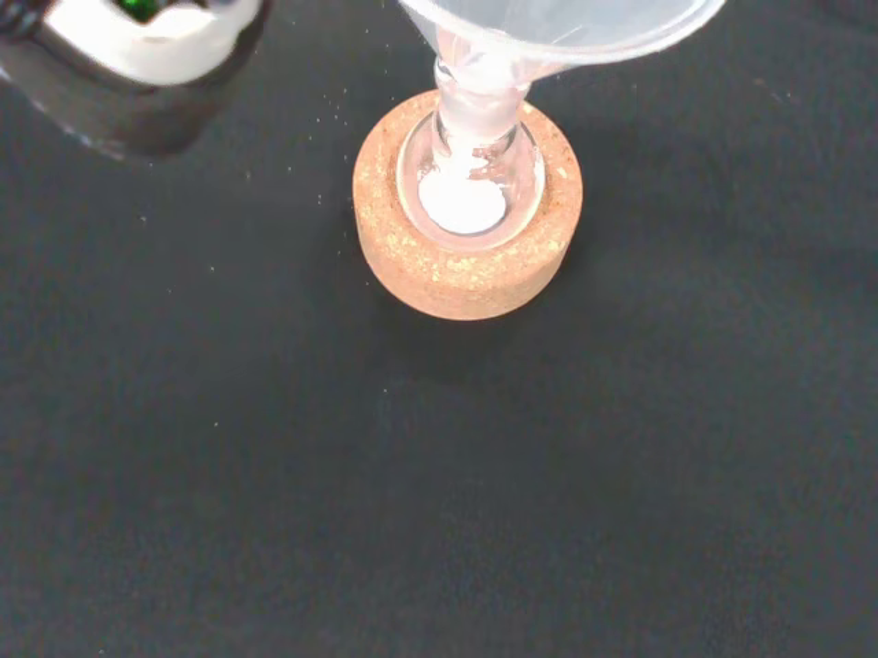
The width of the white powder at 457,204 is 18 mm.
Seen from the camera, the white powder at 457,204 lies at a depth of 281 mm.
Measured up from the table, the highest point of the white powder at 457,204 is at 39 mm.
